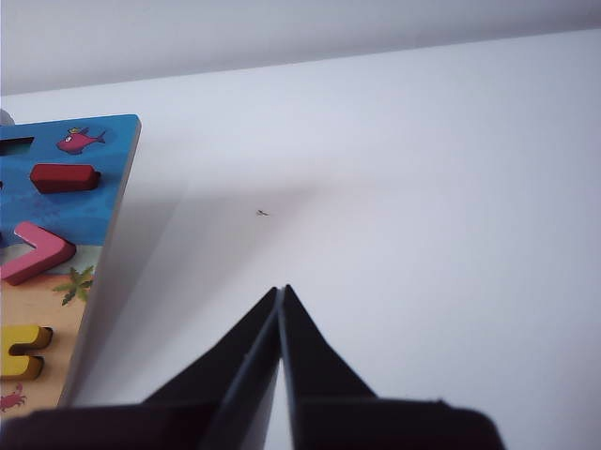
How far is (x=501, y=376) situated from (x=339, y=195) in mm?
152

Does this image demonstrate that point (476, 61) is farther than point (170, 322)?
Yes

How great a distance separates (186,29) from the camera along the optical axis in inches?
20.26

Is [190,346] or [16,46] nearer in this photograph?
[190,346]

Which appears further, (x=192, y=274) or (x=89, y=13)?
(x=89, y=13)

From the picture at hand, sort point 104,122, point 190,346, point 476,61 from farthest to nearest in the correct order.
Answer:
point 476,61, point 104,122, point 190,346

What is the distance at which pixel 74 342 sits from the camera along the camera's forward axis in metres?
0.195

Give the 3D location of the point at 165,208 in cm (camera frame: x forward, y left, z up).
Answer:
(30.4, 10.0, 1.1)

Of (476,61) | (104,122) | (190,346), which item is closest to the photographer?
(190,346)

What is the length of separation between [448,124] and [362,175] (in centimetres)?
10.1

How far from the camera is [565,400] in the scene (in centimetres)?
16.8

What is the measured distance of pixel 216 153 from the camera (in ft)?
1.180

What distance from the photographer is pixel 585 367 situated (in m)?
0.178

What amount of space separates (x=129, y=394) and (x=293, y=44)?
445mm

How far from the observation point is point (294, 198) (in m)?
0.296

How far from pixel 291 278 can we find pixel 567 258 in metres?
0.146

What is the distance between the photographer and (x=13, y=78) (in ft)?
1.855

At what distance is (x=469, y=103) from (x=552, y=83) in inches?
3.36

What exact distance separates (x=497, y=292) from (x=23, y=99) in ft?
1.928

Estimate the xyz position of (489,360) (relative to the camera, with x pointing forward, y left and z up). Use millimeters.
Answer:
(185, -79, -59)

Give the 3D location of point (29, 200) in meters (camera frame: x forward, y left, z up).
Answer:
(0.239, 0.154, 0.013)

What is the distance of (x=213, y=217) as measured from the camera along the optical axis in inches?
11.38

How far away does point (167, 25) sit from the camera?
0.512m
